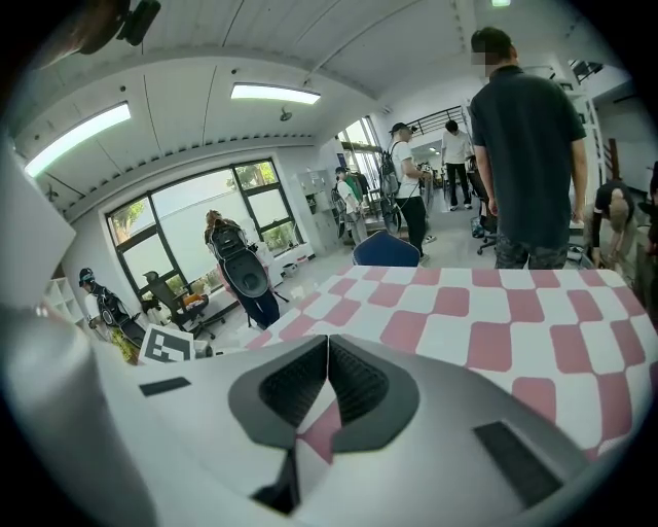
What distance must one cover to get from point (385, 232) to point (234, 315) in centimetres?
260.3

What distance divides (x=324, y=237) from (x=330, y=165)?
223.0 cm

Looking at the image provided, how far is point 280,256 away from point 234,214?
4.142 ft

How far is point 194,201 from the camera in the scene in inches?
87.96

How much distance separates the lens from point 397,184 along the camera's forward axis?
1.45m

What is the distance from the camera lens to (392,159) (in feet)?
4.52

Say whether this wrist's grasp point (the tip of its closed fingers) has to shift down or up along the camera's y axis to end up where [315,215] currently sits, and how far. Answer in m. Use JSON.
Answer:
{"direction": "up", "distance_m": 0.972}

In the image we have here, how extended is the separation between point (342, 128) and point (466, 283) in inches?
158.54

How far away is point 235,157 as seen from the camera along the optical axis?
2.45 meters

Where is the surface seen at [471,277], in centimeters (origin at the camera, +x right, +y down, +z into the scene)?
(31.6, 4.0, 27.0)

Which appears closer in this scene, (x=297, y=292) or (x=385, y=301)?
(x=385, y=301)

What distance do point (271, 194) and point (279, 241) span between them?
1088 millimetres

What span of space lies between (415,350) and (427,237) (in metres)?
2.77

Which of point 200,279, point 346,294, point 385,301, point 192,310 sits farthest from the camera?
point 200,279

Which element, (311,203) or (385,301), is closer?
(385,301)

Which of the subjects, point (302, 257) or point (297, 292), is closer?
point (297, 292)

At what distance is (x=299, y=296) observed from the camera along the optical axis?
86.70 inches

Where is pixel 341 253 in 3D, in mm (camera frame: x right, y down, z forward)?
(276, -124, 3262)

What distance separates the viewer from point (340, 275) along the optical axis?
0.52m

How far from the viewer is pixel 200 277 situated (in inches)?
93.53

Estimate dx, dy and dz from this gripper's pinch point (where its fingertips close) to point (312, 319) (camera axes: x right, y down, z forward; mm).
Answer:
(-33, 90, 247)

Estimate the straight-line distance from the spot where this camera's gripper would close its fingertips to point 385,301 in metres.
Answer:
0.26

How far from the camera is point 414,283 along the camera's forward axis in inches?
13.31

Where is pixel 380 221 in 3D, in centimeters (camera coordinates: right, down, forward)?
(123.2, -89.2, 349.8)

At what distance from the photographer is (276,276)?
2.93 metres

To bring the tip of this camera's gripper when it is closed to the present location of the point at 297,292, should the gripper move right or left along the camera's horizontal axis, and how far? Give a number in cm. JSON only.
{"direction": "left", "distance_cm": 47.7}

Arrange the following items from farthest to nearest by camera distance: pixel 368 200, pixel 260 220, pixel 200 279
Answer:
pixel 368 200 → pixel 260 220 → pixel 200 279
